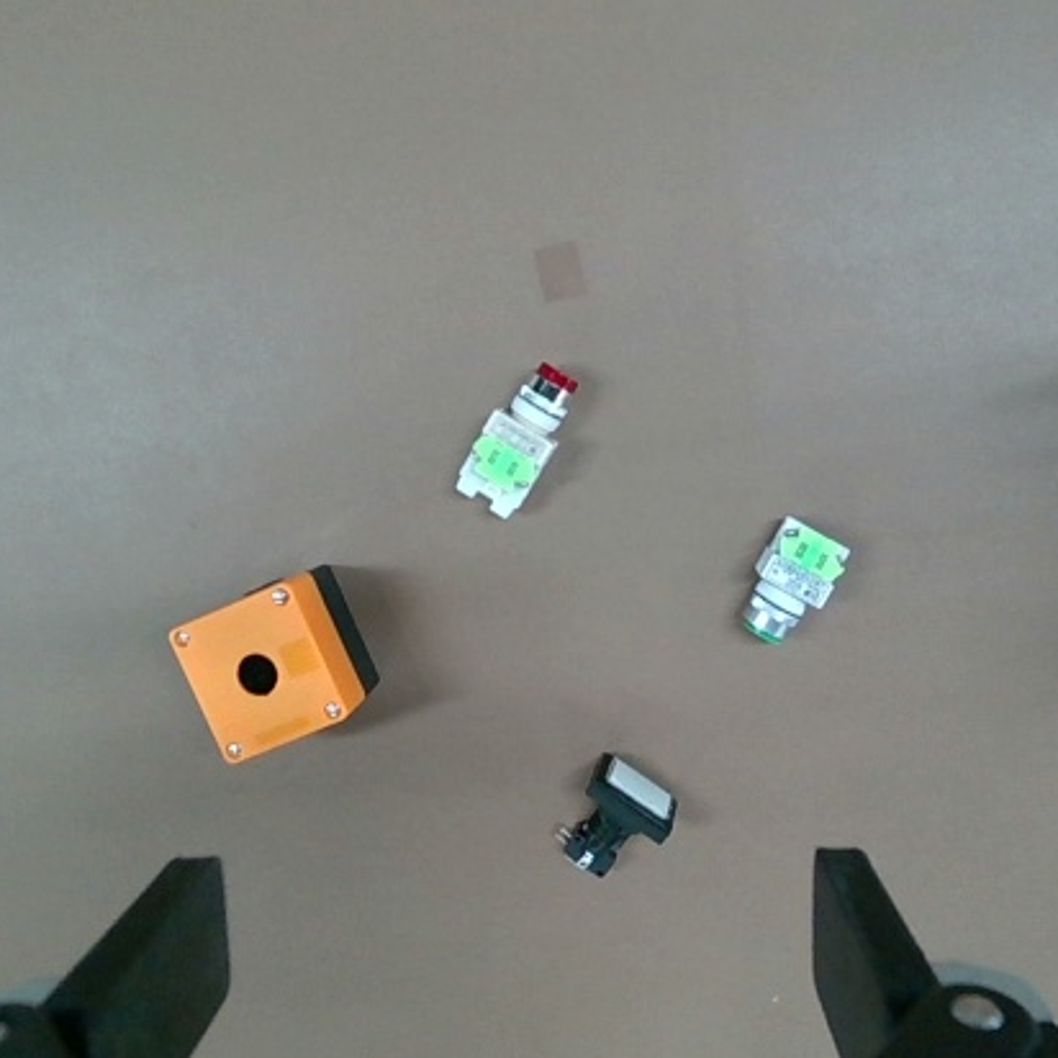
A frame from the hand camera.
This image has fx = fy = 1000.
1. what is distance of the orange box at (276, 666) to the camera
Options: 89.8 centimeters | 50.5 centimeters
50.5 centimeters
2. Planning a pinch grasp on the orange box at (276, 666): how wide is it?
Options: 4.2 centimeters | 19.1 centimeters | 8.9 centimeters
8.9 centimeters
